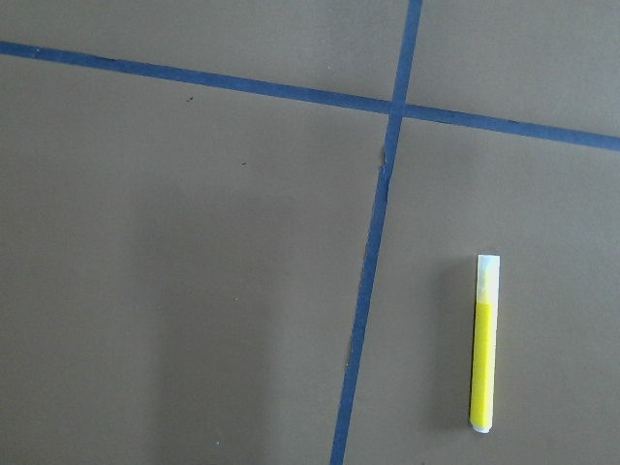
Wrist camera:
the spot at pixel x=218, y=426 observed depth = 351mm.
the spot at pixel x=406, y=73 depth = 345mm.
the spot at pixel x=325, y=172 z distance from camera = 347mm.
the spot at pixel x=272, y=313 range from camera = 349mm.
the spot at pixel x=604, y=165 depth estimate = 342mm.
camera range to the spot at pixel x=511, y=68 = 343mm.
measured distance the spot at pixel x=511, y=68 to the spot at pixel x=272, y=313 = 264mm.
